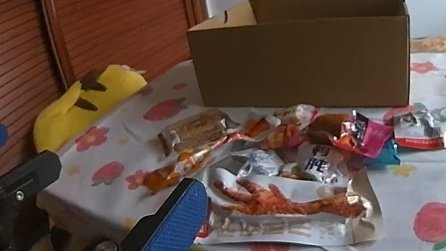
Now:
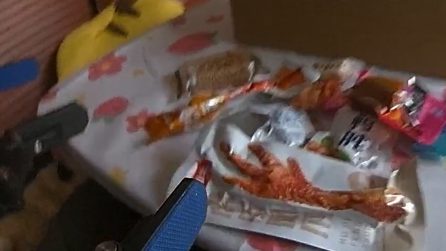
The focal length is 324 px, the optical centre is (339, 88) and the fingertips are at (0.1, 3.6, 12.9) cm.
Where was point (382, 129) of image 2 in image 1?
[337, 153]
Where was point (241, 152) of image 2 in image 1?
[232, 186]
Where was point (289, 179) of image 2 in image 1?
[273, 199]
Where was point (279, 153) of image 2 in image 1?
[261, 182]
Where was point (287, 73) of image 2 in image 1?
[253, 123]
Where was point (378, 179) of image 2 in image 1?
[339, 189]
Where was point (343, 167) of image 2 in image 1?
[311, 184]
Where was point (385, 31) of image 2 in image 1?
[326, 77]
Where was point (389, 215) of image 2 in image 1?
[352, 212]
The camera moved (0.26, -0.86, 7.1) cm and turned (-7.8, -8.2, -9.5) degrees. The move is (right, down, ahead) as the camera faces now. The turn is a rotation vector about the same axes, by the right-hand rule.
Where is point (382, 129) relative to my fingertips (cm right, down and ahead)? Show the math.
In image 1: (337, 153)
Lens distortion: small
Without the rotation = (337, 153) rotated by (7.8, 8.2, 9.5) degrees = (376, 111)
Shift in y = 111 - 129 = -18 px
Pixels from centre = 111 - 88 = 23 px
Depth = (focal length * move down - pixels from centre * move ahead) / shift = (324 * (-0.86) - 23 * 7.1) / (-18) = (-278.64 - 163.3) / (-18) = -441.94 / (-18) = 24.6 cm
Right of the camera = (x - centre x) * depth / focal length = (382 - 339) * 24.6 / 324 = 3.3 cm
Down from the camera = (y - centre y) * depth / focal length = (129 - 88) * 24.6 / 324 = 3.1 cm
Offset = (right, down, depth) - fingertips = (3.3, 3.1, 24.6) - (0.1, 3.6, 12.9) = (3.2, -0.5, 11.7) cm
Between the fingers? no
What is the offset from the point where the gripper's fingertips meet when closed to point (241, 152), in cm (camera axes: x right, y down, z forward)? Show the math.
In image 1: (232, 186)
Lens distortion: too large to triangulate
Estimated depth ~ 21.7 cm
Right of the camera ~ -6.9 cm
Down from the camera ~ 4.5 cm
Offset = (right, down, depth) - fingertips = (-6.9, 4.5, 21.7) - (0.1, 3.6, 12.9) = (-7.0, 0.9, 8.8) cm
Between the fingers? no
